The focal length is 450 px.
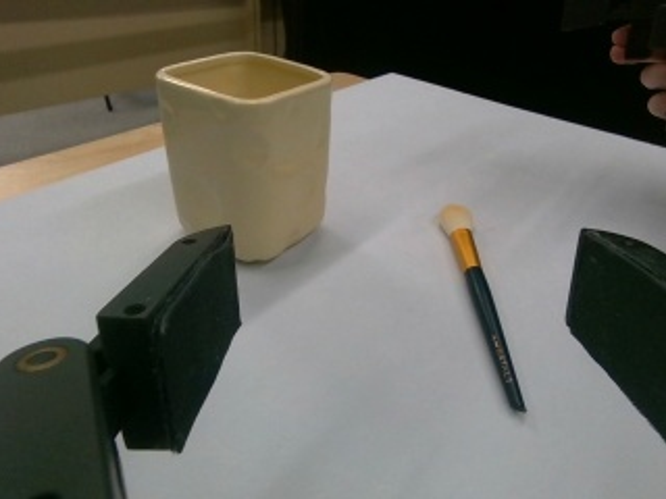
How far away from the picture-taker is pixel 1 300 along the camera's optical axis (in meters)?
0.267

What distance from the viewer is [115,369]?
7.1 centimetres

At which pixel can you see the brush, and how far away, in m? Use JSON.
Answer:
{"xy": [483, 302], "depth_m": 0.268}

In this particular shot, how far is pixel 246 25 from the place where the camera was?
6.044 feet

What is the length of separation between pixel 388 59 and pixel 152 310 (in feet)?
4.245

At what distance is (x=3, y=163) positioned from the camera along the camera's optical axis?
1.796 metres

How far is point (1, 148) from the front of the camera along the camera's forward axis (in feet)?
6.220

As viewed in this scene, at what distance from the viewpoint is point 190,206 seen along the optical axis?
29.3cm

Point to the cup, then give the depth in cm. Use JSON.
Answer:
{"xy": [244, 150], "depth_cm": 24.7}

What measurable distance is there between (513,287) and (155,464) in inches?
9.10

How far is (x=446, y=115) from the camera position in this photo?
1.822 feet

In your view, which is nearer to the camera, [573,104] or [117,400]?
[117,400]

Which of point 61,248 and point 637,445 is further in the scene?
point 61,248

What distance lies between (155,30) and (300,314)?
1643 millimetres

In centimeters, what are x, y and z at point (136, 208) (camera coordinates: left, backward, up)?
(14.8, -35.0, 3.1)

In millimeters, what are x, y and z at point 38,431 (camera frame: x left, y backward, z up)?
(34, -54, -21)

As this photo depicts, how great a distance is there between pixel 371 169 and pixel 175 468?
305mm

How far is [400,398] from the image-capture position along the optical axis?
0.226m

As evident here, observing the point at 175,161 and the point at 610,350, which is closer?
the point at 610,350
